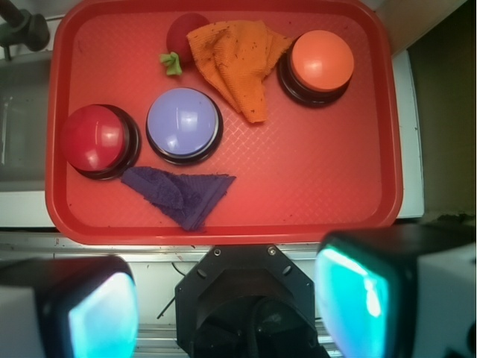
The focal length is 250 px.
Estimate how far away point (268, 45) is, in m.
0.275
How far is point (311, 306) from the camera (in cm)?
26.6
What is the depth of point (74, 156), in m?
0.262
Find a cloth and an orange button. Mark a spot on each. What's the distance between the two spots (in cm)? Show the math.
Cloth: at (237, 64), depth ≈ 26.6 cm
Orange button: at (322, 61), depth ≈ 25.9 cm
Offset across the image ≈ 9.2 cm
Depth offset = 26.6 - 25.9 = 0.7 cm
Total distance = √(offset across the image² + depth offset²) = √(9.2² + 0.7²) = 9.2 cm
